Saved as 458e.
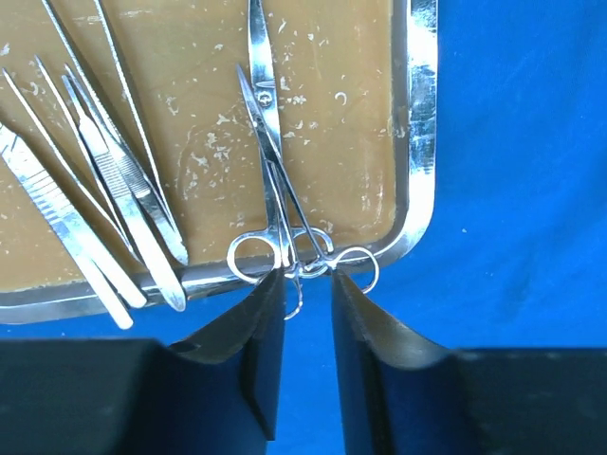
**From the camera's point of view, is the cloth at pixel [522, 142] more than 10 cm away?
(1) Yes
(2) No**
(1) Yes

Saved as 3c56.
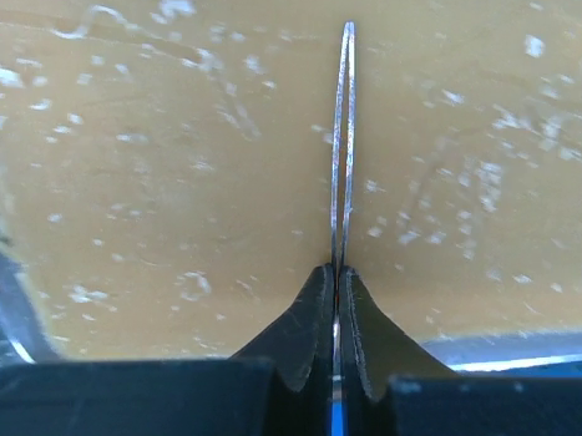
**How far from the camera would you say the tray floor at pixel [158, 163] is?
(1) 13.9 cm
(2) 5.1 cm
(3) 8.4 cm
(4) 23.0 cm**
(1) 13.9 cm

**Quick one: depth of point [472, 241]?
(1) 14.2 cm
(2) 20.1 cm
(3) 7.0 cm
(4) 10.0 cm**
(1) 14.2 cm

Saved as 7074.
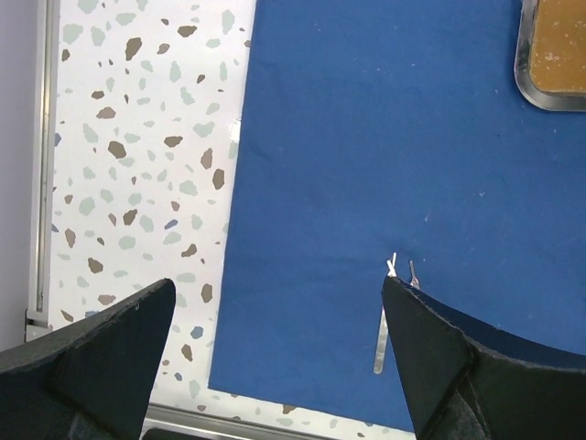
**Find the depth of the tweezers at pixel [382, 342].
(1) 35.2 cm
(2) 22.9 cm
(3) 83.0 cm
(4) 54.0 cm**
(1) 35.2 cm

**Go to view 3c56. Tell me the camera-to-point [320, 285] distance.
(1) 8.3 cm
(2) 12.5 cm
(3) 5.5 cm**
(2) 12.5 cm

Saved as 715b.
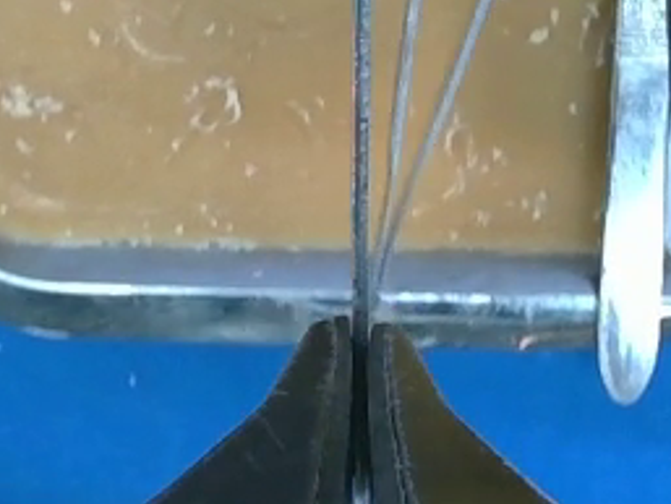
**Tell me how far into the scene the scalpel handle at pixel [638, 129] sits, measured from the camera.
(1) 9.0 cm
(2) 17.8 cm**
(2) 17.8 cm

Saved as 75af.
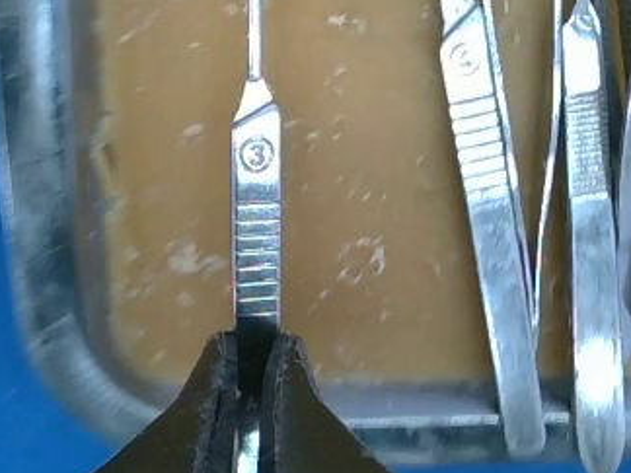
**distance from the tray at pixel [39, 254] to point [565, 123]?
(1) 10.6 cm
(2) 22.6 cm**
(1) 10.6 cm

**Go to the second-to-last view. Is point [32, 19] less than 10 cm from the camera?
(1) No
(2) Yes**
(1) No

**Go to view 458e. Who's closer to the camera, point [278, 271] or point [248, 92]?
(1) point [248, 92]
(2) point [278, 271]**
(2) point [278, 271]

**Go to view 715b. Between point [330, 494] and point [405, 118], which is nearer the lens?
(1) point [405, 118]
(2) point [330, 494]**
(2) point [330, 494]

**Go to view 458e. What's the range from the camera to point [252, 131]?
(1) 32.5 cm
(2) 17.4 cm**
(2) 17.4 cm

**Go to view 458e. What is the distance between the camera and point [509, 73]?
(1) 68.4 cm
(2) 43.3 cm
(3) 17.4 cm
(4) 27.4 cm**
(3) 17.4 cm

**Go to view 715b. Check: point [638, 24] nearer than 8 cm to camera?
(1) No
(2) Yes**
(1) No

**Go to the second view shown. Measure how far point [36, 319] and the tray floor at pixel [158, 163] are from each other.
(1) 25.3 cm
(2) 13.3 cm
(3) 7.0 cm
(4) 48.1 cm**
(3) 7.0 cm

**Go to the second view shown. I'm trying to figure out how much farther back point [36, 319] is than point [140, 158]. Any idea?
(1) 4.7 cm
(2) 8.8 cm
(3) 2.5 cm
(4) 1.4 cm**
(3) 2.5 cm

